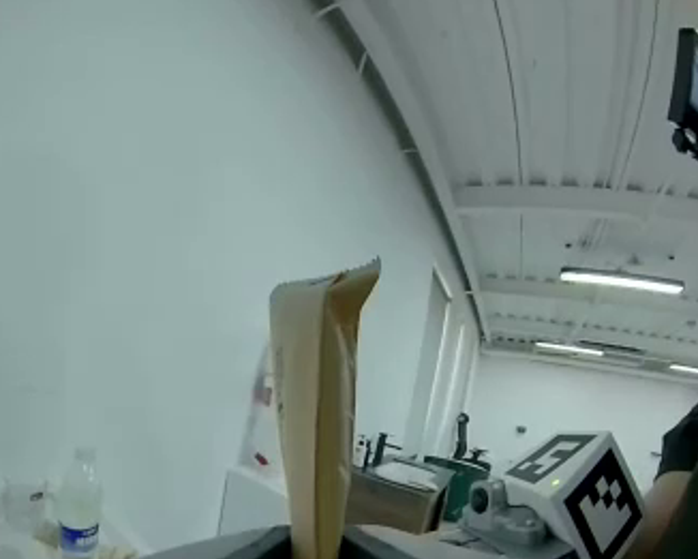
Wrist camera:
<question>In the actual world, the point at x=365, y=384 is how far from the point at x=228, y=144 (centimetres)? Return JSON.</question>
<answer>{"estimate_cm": 129.1}</answer>
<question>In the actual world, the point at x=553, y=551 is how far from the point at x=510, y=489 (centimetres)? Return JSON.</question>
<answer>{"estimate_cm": 5.3}</answer>
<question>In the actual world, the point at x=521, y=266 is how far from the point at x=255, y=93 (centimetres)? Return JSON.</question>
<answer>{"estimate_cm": 334.2}</answer>
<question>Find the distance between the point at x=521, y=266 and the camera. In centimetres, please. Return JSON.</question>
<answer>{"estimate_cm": 351.3}</answer>
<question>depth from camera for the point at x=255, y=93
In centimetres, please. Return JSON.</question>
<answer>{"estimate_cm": 103.3}</answer>
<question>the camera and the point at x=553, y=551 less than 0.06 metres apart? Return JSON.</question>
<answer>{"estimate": false}</answer>
